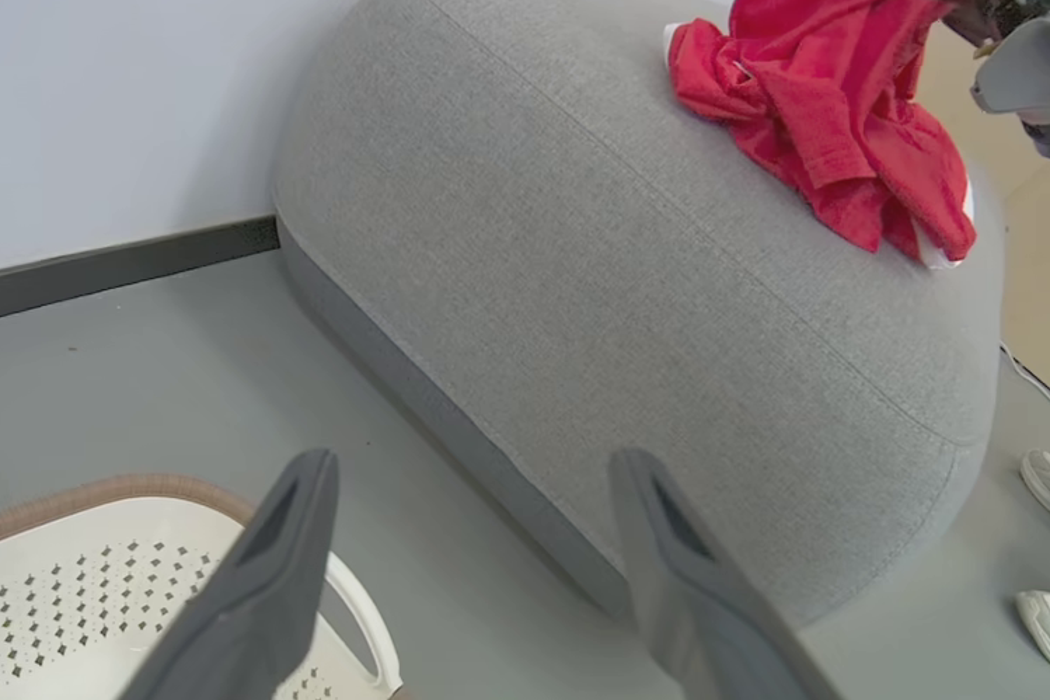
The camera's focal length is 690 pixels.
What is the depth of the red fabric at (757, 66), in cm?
41.3
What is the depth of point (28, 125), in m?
0.43
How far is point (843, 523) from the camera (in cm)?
39.9
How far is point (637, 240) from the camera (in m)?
0.42
